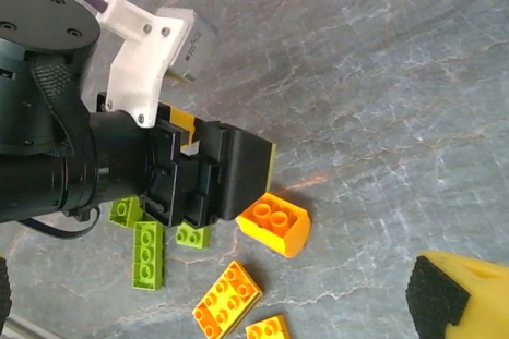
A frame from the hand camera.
Question: What's the orange lego at [235, 292]'s width?
Answer: 3 cm.

Question: Could you estimate how far the orange lego at [235, 292] is from the camera?
Answer: 34 cm.

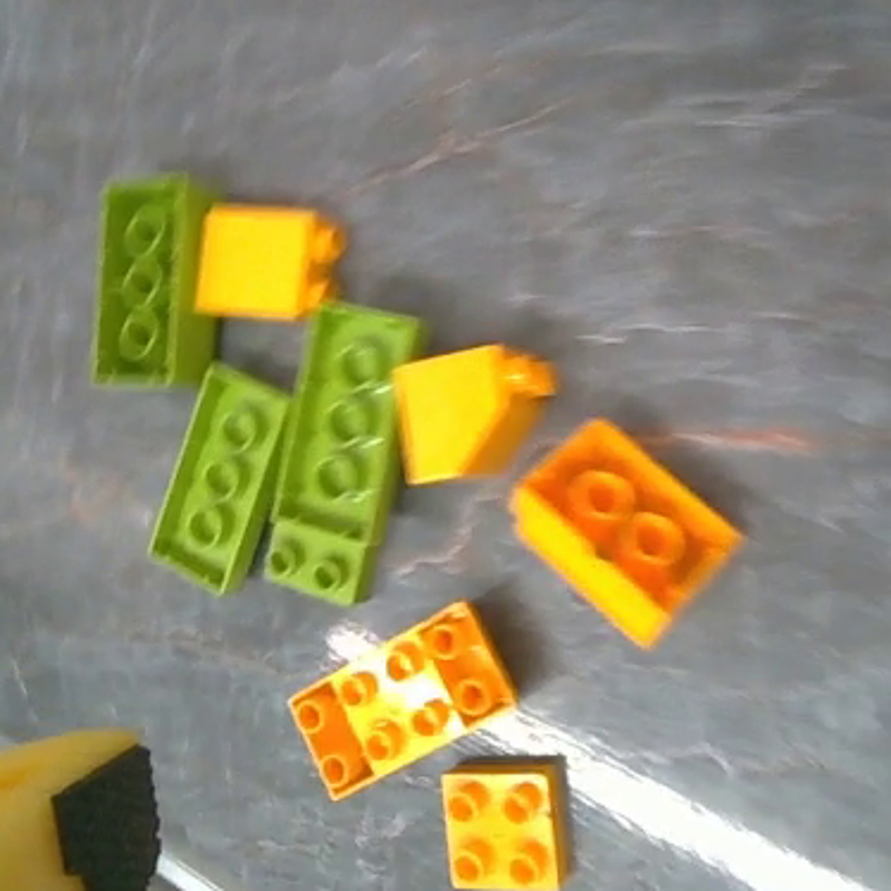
Question: What's the small orange plastic rectangular brick at [506, 818]'s width?
Answer: 3 cm.

Question: Could you estimate how far the lime-green plastic brick at [156, 341] is from the camera?
Answer: 29 cm.

